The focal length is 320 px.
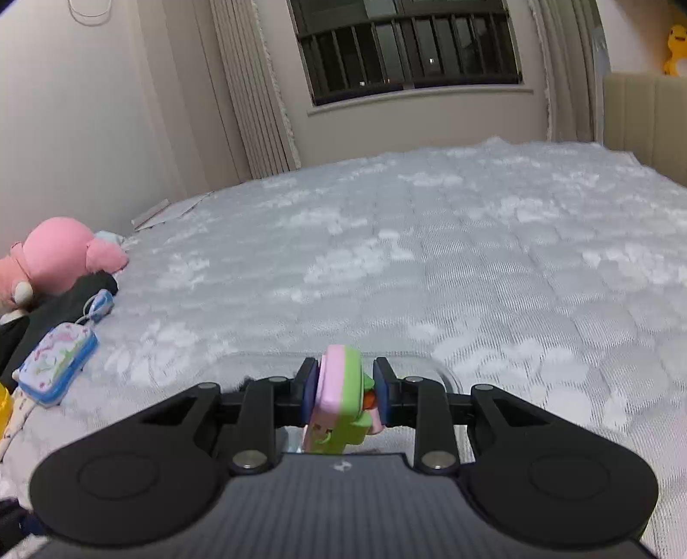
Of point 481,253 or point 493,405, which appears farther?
point 481,253

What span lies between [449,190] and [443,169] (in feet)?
0.612

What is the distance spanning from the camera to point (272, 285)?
1.440 ft

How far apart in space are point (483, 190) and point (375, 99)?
4.914 feet

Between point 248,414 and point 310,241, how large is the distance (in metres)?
0.483

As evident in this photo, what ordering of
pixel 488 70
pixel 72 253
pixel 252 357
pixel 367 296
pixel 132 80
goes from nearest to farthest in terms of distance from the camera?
pixel 252 357 → pixel 367 296 → pixel 72 253 → pixel 132 80 → pixel 488 70

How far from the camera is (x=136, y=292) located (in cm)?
54.1

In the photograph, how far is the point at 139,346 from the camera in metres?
0.371

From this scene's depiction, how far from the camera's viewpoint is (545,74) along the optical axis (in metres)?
1.343

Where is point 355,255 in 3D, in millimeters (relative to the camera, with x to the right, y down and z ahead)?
(18, -34, 462)

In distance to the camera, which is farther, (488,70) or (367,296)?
(488,70)

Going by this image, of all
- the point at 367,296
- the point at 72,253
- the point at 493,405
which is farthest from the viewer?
the point at 72,253

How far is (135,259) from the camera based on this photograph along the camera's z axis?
0.740 m

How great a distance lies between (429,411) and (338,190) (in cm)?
76.5

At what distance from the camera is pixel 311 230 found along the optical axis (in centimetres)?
58.7

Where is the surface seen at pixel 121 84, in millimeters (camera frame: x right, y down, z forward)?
(-988, -883, 981)

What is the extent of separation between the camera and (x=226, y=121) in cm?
184.9

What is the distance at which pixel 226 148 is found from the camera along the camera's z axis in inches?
73.52

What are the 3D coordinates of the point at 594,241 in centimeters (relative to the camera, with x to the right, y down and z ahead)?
(35.6, -5.7, 35.2)

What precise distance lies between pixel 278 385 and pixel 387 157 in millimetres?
1095

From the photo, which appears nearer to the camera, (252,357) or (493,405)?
(493,405)

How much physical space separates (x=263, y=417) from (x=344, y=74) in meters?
2.161

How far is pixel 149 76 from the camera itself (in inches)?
44.61
